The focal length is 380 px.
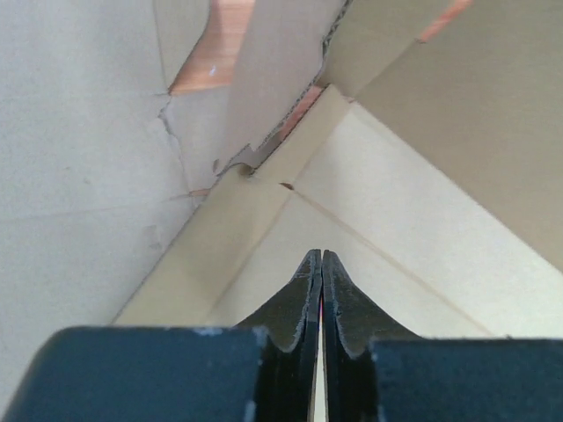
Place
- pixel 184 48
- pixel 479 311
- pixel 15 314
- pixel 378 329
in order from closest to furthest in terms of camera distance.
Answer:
pixel 378 329 < pixel 15 314 < pixel 184 48 < pixel 479 311

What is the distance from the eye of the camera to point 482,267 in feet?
0.861

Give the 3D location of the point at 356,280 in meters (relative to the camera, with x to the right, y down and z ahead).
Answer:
(0.049, 0.045, 0.243)

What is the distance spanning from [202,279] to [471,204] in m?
0.193

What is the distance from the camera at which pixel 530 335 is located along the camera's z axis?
264 mm

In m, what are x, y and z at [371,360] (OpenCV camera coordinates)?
(0.008, 0.013, 0.033)

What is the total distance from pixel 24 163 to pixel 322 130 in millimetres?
163

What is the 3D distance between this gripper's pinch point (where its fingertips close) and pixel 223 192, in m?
0.094

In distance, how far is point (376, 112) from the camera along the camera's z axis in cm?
25.3

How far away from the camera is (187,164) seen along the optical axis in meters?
0.224

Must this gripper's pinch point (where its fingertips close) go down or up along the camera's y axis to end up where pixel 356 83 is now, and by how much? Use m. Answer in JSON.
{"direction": "up", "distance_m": 0.101}

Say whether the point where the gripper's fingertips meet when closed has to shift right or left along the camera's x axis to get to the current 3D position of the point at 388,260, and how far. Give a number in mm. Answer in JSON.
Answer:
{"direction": "right", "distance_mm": 56}

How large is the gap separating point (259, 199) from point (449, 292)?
5.86 inches

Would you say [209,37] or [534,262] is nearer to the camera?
[209,37]

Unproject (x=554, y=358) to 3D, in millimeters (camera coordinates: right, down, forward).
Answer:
(23, 13, 29)

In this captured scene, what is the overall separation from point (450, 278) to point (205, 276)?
0.549ft

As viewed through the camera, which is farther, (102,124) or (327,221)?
(327,221)

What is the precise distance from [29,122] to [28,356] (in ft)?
0.390

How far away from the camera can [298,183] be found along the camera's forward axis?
23.8 cm

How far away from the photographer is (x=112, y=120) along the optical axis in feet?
0.716

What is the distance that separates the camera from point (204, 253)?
21.9cm

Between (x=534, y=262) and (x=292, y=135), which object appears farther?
(x=534, y=262)

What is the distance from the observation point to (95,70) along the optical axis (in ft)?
0.718

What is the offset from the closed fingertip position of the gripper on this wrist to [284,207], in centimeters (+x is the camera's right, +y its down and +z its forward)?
(-1.3, -2.1, 8.6)

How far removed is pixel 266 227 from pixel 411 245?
0.332ft

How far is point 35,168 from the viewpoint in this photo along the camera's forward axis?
8.26 inches

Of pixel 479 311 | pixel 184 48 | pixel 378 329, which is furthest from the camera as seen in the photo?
pixel 479 311
